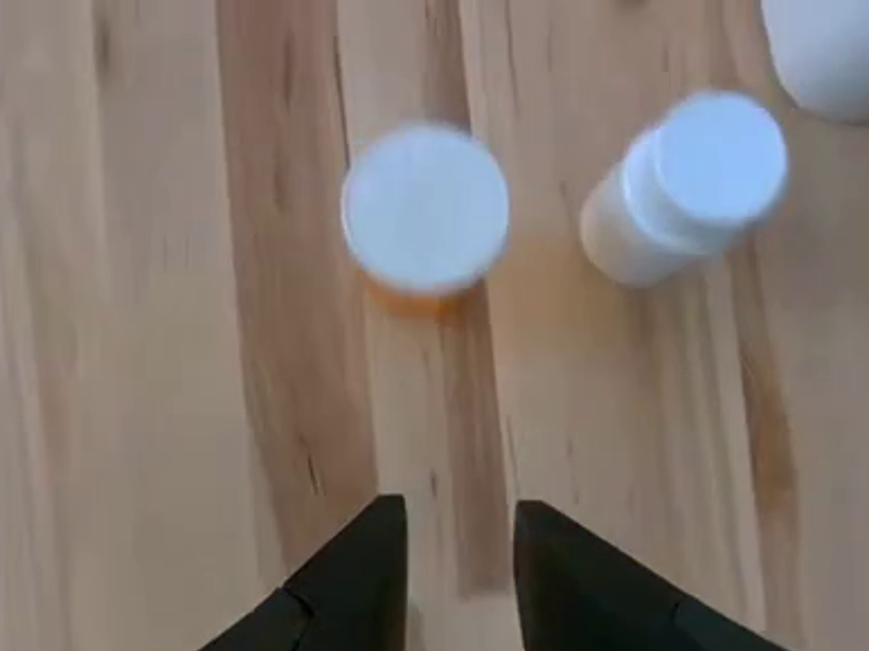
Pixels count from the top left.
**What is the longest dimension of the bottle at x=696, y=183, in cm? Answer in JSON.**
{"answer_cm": 7.1}

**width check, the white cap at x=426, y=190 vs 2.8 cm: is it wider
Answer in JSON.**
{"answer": true}

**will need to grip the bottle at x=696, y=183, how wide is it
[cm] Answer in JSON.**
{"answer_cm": 3.8}

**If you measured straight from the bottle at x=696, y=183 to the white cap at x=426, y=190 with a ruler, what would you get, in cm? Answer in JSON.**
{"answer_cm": 7.1}

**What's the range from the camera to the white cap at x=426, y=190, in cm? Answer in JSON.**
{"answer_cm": 19.2}

